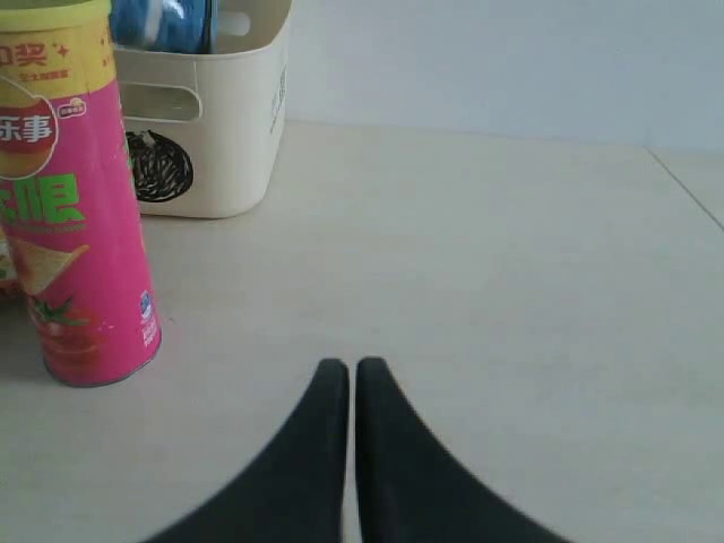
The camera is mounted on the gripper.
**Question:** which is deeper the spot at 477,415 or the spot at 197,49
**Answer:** The spot at 197,49.

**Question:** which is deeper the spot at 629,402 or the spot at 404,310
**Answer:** The spot at 404,310.

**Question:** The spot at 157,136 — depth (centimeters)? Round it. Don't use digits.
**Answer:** Forty-two centimetres.

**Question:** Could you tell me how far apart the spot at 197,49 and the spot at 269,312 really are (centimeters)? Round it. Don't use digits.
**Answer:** Twenty centimetres.

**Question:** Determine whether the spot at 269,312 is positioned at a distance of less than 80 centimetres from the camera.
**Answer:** Yes.

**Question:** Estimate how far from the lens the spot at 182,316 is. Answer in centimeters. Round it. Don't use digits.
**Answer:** Thirty-eight centimetres.

